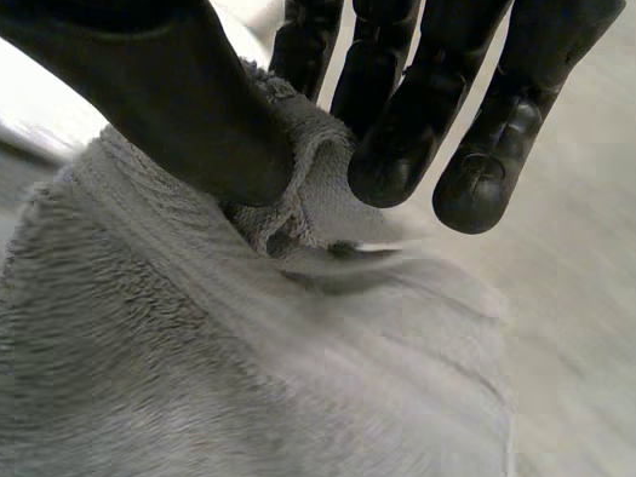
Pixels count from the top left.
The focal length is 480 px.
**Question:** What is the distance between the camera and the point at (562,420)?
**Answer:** 50.7 centimetres

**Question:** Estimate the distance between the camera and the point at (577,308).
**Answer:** 51.7 centimetres

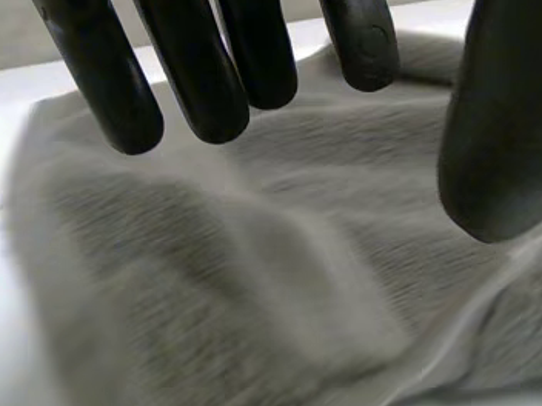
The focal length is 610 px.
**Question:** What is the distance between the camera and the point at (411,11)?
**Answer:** 74.8 centimetres

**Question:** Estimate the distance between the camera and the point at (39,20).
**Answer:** 61.4 centimetres

